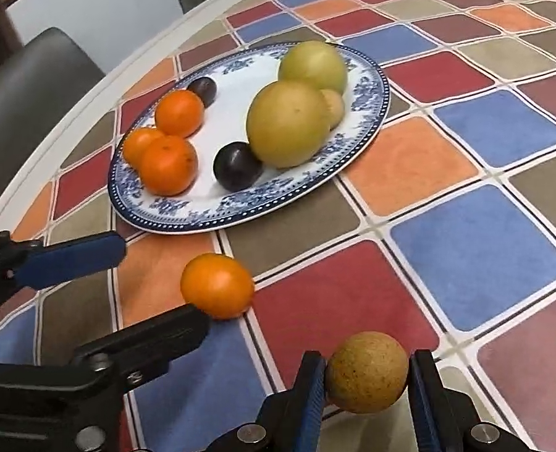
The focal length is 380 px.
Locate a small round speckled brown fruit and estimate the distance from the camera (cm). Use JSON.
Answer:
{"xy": [367, 372], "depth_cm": 10.4}

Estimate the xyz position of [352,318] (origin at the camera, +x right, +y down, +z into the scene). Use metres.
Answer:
(0.033, 0.041, 0.164)

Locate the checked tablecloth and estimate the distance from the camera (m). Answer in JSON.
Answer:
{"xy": [485, 236], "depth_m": 0.167}

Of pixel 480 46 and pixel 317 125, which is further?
pixel 480 46

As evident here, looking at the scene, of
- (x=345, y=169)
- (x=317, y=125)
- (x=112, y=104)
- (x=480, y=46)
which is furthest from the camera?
(x=112, y=104)

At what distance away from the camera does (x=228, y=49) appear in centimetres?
40.6

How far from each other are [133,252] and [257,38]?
29.0cm

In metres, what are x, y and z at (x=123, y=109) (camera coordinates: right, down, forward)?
(-0.178, -0.130, 0.391)

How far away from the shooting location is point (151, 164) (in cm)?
23.6

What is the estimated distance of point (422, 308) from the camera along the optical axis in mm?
156

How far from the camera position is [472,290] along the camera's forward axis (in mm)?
153

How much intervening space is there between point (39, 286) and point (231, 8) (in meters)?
0.52

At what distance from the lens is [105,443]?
0.08 metres

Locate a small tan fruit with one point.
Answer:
(333, 106)

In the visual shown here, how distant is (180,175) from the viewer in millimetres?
238

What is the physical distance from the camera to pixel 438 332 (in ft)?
0.48

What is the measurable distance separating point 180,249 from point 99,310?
67mm

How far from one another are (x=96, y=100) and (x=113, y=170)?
244mm

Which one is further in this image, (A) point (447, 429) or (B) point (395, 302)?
(B) point (395, 302)

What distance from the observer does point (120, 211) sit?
0.804 ft
